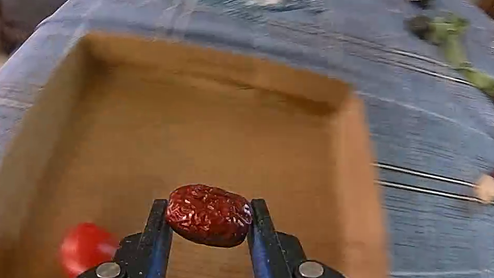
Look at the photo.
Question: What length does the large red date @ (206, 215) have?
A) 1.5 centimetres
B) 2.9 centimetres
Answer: B

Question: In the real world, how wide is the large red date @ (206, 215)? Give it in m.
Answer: 0.020 metres

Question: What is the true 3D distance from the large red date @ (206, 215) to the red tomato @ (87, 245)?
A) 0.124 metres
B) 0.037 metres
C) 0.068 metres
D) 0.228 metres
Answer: C

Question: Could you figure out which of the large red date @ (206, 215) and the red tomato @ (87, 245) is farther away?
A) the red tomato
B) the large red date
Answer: A

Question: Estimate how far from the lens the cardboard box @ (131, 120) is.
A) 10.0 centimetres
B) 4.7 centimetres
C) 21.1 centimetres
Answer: C

